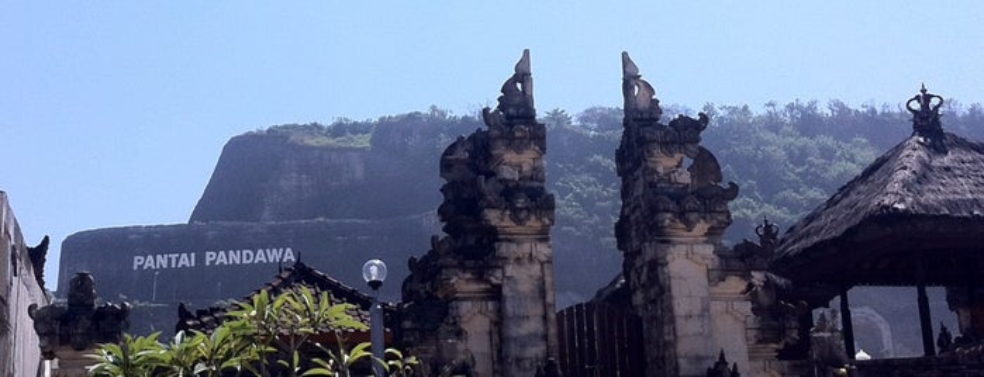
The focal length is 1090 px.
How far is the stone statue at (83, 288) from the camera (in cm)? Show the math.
Edge pixels: (82, 271), (82, 308)
Actual size ≈ 35.2 cm
Apparent size = 308 - 271 = 37 px
Depth = focal length * actual size / apparent size = 1090 * 35.2 / 37 = 1037.0 cm
